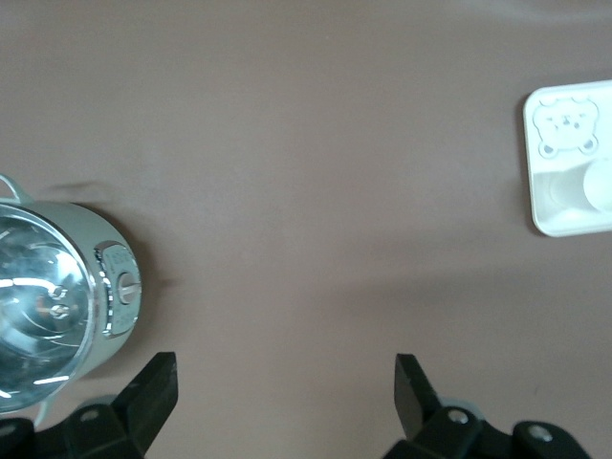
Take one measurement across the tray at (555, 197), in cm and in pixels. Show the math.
Actual span ≈ 22.7 cm
Edge pixels: (567, 85), (567, 235)
Span in the image = 235 - 85 = 150 px
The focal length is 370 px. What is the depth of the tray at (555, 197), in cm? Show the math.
Depth = focal length * actual span / span in the image = 370 * 22.7 / 150 = 56.0 cm
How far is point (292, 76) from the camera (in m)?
0.546
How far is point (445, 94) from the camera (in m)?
0.553
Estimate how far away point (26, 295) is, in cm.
47.4
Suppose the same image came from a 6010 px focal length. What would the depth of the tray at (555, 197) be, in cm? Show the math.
Depth = focal length * actual span / span in the image = 6010 * 22.7 / 150 = 909.5 cm
